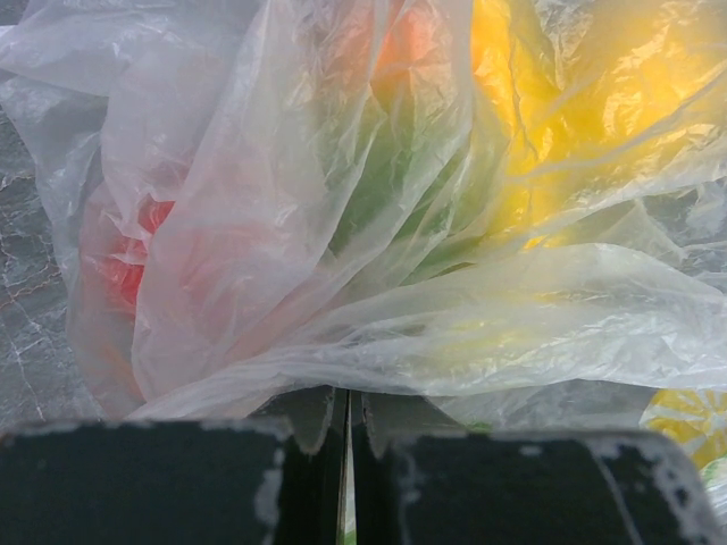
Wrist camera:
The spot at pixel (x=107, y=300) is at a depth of 6.8in.
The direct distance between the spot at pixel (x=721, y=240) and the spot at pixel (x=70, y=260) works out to 9.8in.
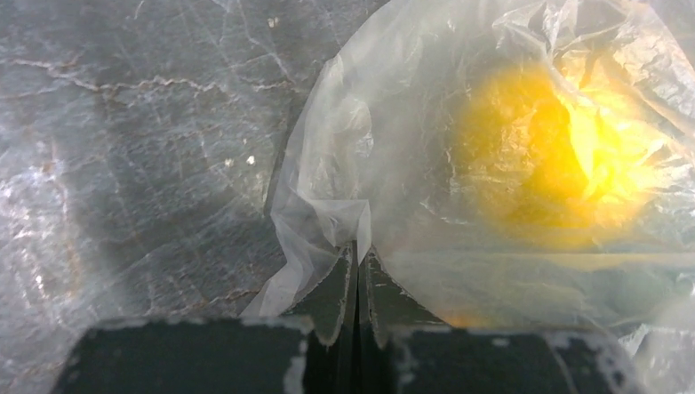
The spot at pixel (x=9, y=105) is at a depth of 3.8in.
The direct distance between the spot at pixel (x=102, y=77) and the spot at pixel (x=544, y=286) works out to 7.7in.
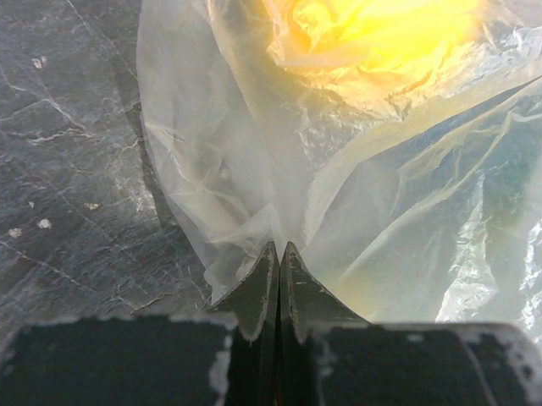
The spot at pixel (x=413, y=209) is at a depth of 7.2in.
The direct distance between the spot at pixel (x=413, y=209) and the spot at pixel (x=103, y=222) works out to 5.6in.
